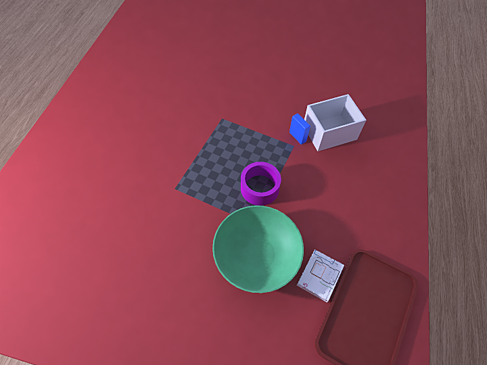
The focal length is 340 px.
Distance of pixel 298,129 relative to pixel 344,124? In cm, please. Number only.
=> 15.2
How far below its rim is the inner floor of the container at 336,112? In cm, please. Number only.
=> 7.7
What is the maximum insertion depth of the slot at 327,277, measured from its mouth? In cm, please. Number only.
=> 0.5
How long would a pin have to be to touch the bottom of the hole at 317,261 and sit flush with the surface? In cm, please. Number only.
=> 0.6
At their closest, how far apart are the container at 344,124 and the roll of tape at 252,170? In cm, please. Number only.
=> 14.6
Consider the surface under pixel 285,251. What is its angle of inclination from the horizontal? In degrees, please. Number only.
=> 34
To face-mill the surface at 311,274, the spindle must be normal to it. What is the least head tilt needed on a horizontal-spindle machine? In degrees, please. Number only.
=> 90
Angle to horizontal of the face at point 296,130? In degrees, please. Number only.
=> 90
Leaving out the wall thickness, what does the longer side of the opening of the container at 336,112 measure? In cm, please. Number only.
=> 11.1
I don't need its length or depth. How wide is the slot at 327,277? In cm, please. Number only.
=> 1.5
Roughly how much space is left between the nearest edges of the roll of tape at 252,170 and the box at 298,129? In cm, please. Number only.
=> 12.9
